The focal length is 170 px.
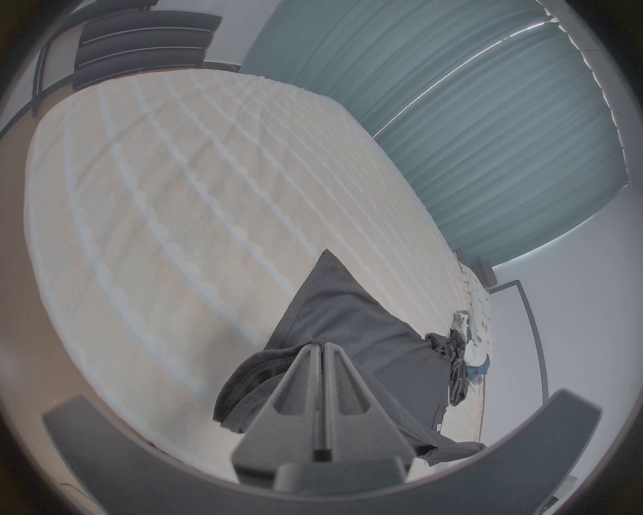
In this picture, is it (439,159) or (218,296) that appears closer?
(218,296)

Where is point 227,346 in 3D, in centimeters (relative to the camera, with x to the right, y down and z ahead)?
(-9.6, 9.2, 15.5)

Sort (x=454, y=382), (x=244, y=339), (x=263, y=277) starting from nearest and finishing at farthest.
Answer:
1. (x=244, y=339)
2. (x=263, y=277)
3. (x=454, y=382)

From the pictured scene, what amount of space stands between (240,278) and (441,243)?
1195 millimetres

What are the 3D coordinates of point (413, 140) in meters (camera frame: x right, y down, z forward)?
(0.750, -0.950, 1.141)

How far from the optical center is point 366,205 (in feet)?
1.54

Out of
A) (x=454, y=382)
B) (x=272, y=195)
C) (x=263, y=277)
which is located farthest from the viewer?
(x=454, y=382)

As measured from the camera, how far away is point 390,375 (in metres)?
0.26

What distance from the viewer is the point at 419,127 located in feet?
3.46

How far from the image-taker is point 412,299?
1.426 ft

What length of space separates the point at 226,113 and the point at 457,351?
946 mm

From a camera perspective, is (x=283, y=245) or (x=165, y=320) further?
(x=283, y=245)

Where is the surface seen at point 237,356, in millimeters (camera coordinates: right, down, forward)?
(-87, 103, 156)

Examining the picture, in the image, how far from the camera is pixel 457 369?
432 mm

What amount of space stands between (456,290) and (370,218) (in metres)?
0.80

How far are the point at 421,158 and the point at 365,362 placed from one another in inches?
61.99

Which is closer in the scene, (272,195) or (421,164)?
(272,195)

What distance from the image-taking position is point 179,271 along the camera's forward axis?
0.500ft

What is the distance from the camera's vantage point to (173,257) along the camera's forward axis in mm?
153

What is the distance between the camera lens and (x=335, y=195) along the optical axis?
390 millimetres

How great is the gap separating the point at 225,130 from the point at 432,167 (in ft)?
5.07

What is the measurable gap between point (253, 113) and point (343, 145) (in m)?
0.35

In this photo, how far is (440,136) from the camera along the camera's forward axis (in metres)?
1.02
